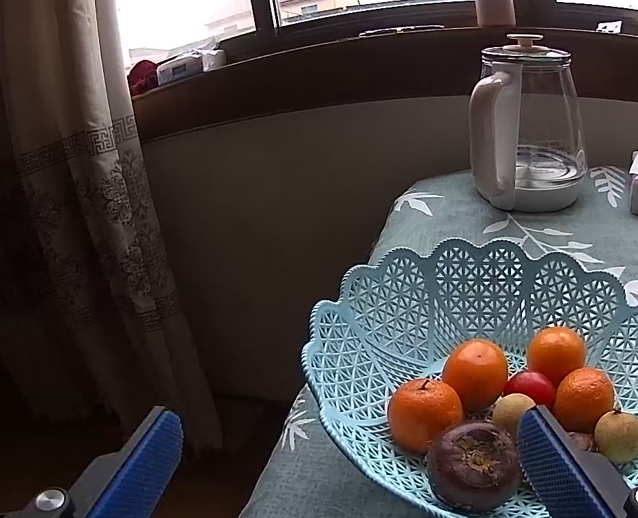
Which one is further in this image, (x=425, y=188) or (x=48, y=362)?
(x=48, y=362)

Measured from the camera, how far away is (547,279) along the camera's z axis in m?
0.27

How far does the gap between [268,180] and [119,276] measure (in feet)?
1.29

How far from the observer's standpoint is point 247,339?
1033mm

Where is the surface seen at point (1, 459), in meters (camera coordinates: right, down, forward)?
(-1.167, 0.681, 1.066)

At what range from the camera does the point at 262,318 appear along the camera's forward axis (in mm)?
983

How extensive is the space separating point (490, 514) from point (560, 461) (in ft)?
0.30

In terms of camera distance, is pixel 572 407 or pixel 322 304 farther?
pixel 322 304

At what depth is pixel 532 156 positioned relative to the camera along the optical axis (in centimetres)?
43.4

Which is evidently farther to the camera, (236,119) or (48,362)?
(48,362)

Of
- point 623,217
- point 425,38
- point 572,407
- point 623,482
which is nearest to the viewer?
point 623,482

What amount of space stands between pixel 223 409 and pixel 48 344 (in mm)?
612

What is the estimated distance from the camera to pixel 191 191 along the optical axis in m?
0.89

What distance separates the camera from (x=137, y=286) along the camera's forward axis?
85.0 cm

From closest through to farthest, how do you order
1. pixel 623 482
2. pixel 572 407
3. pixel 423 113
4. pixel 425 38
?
pixel 623 482 < pixel 572 407 < pixel 425 38 < pixel 423 113

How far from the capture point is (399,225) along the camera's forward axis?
1.446 ft

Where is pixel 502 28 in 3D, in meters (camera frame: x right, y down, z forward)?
(0.286, -0.380, 0.560)

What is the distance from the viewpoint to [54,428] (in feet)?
3.92

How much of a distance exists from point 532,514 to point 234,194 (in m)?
0.80

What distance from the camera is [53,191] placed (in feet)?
2.68

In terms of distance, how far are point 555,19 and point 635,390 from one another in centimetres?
73.3

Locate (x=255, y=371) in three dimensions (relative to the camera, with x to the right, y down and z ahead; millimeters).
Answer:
(-170, 296, 1083)

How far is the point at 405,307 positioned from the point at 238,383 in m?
0.96
